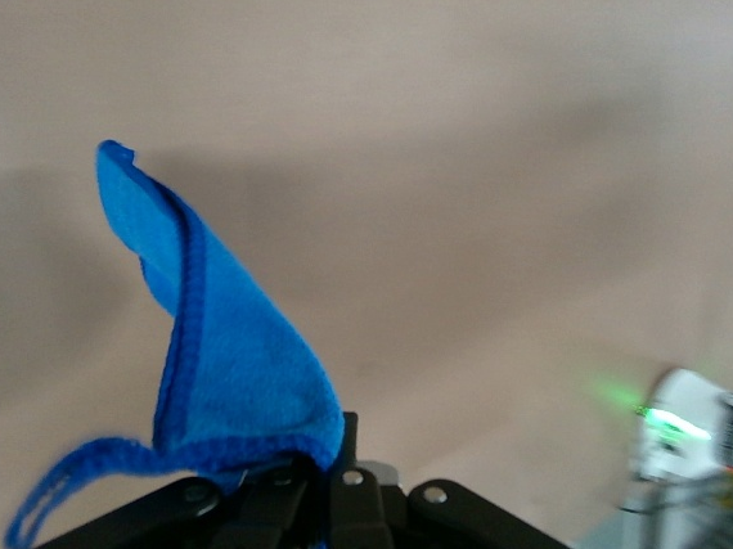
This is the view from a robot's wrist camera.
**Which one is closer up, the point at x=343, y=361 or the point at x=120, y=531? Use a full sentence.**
Between the point at x=343, y=361 and the point at x=120, y=531, the one more in the foreground is the point at x=120, y=531.

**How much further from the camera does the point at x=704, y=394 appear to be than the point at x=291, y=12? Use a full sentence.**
From the viewpoint, the point at x=704, y=394 is farther than the point at x=291, y=12 by approximately 0.502 m.

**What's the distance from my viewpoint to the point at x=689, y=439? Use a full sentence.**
The point at x=689, y=439 is at a depth of 0.940 m.

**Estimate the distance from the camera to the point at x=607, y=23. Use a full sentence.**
The depth of the point at x=607, y=23 is 0.670 m.

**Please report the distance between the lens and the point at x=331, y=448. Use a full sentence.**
The range from the camera to the point at x=331, y=448 is 0.132 m.

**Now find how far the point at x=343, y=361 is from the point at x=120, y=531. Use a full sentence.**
The point at x=343, y=361 lies at a distance from the point at x=120, y=531 of about 0.470 m.

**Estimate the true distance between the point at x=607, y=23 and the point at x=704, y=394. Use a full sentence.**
The distance of the point at x=607, y=23 from the point at x=704, y=394 is about 0.711 m.

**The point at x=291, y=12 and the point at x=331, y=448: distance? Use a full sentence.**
The straight-line distance between the point at x=291, y=12 and the point at x=331, y=448 is 0.434 m.

